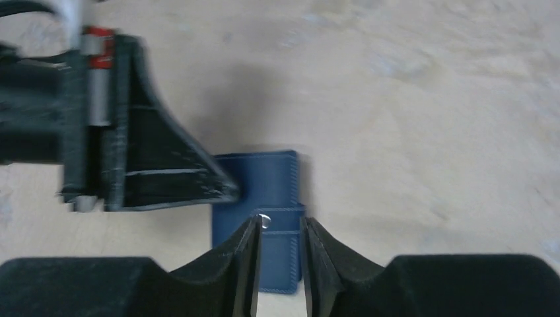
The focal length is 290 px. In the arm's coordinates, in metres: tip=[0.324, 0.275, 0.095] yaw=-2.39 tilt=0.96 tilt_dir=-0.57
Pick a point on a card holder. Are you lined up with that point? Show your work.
Card holder: pixel (265, 171)
Going straight down, the gripper lands at: (316, 206)
Offset right in the image ≈ -0.035 m
Offset up in the image ≈ 0.027 m
Image right, in the arm's axes = (cos(yaw), sin(yaw)) = (cos(-2.39), sin(-2.39)) = (-0.731, -0.683)
Image up, in the arm's axes = (-sin(yaw), cos(yaw)) = (0.683, -0.731)
Move = offset right × image right + offset up × image up = -0.035 × (-0.731, -0.683) + 0.027 × (0.683, -0.731) = (0.044, 0.004) m
New position = tip + move = (0.324, 0.275) + (0.044, 0.004) = (0.368, 0.279) m
Distance to move = √(0.044² + 0.004²) = 0.044 m
Lined up (within 0.02 m)? 0.044 ≥ 0.02, so no
